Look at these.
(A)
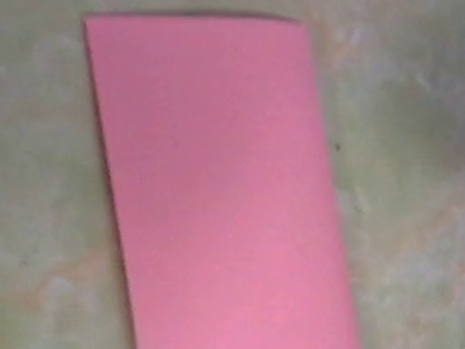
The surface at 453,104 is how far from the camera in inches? 13.2 inches
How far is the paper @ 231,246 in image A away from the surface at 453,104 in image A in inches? 6.4 inches
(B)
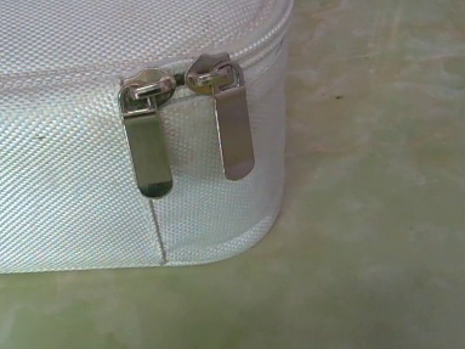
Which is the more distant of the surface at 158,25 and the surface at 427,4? The surface at 427,4
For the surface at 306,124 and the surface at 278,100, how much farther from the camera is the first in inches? 3.4 inches
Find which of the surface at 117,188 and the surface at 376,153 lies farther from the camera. The surface at 376,153
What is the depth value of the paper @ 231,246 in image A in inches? 9.3 inches
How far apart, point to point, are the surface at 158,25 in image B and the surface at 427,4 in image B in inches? 10.0 inches
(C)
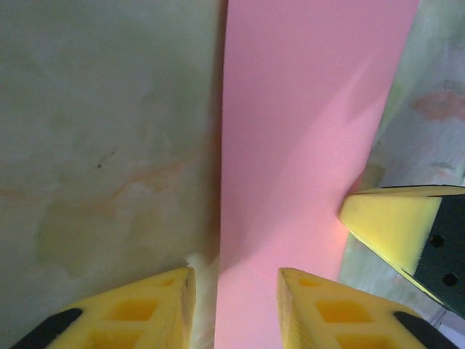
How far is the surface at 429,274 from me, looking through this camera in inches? 4.8 inches
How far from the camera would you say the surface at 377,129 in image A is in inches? 11.6 inches
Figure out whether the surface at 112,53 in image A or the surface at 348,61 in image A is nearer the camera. The surface at 112,53 in image A
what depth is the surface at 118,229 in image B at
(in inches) 6.5 inches
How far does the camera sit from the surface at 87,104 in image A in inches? 8.2 inches
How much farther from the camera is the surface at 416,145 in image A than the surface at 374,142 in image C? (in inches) 6.3 inches
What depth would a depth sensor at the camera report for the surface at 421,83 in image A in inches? 12.6 inches
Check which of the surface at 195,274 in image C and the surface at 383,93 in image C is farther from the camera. The surface at 383,93 in image C
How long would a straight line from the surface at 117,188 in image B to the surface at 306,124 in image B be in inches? 4.9 inches
